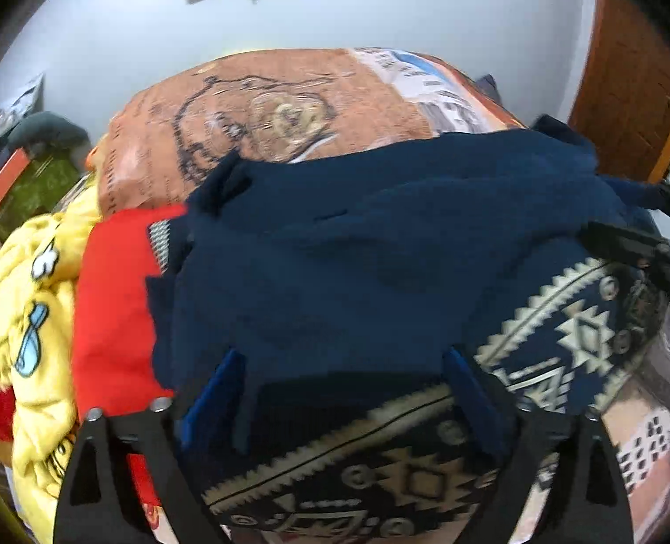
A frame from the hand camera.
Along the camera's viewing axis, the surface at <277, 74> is 33.5cm out.
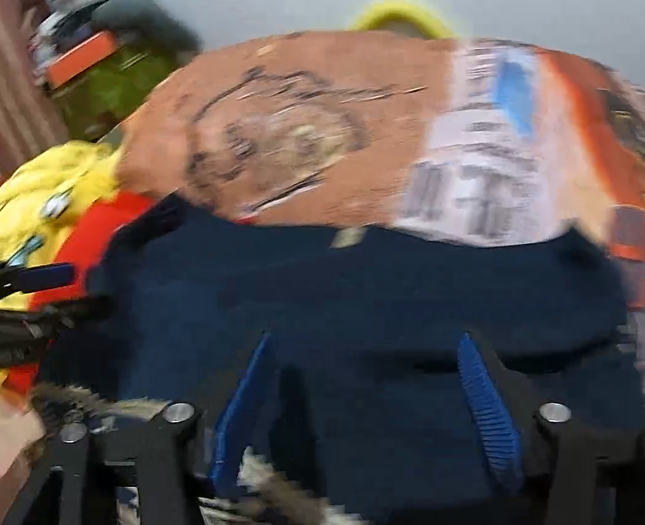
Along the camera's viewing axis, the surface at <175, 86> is 47.8cm out.
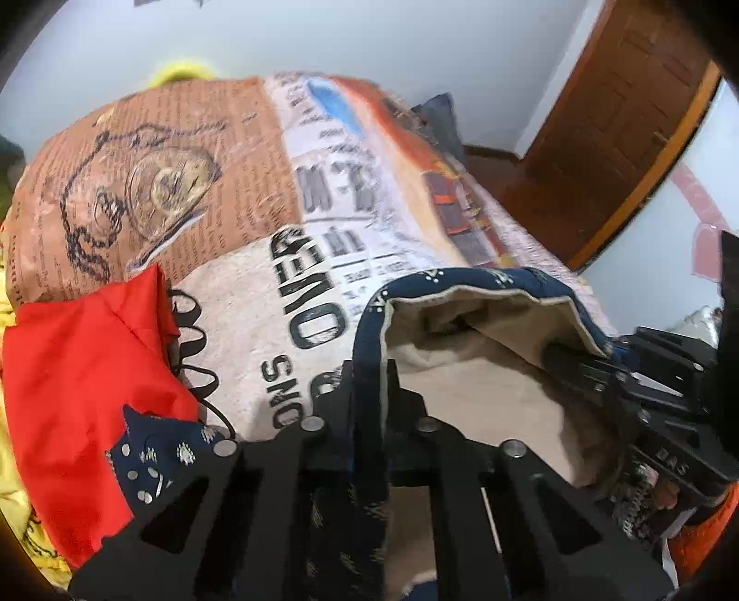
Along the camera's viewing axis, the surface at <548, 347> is 14.1cm out.
